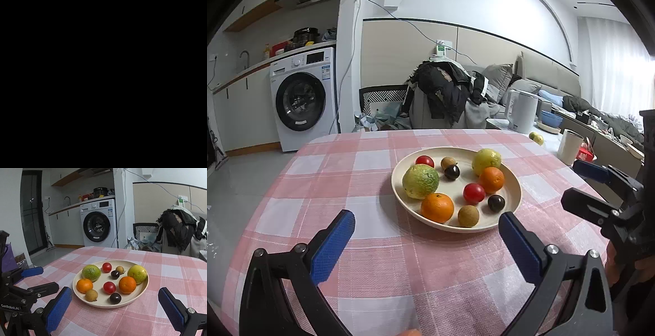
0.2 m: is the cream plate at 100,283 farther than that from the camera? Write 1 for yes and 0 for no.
1
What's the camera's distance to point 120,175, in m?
1.126 m
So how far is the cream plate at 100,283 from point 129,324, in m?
0.145 m
